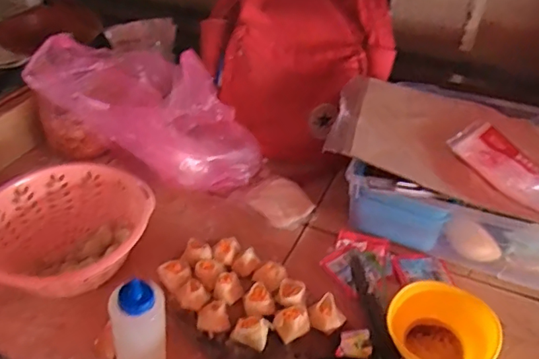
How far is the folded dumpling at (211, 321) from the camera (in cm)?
68.4
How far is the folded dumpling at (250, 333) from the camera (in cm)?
66.4
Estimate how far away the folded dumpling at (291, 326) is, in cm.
67.1
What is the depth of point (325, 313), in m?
0.662
